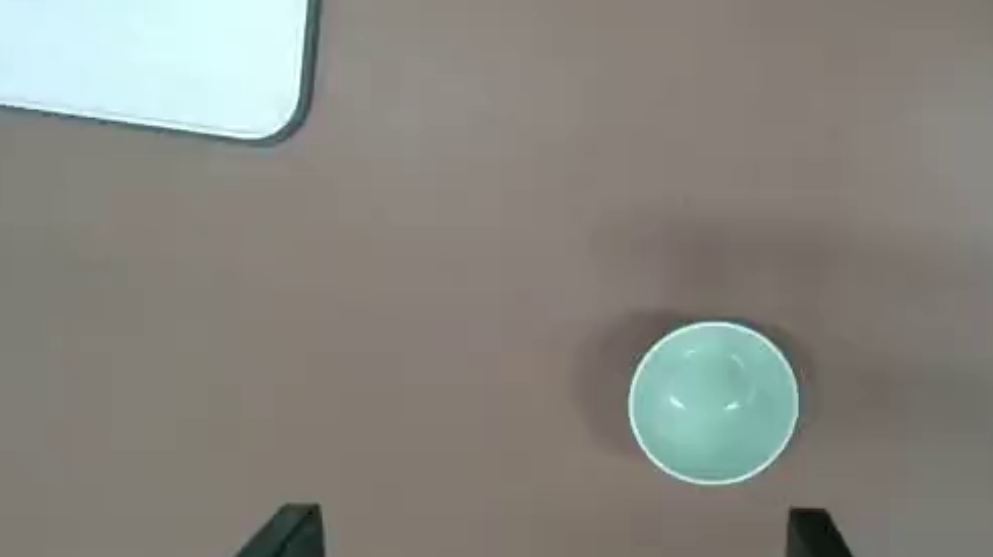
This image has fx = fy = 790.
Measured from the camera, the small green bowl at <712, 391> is 59.4 centimeters away.
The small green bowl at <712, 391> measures 12.1 centimeters across.
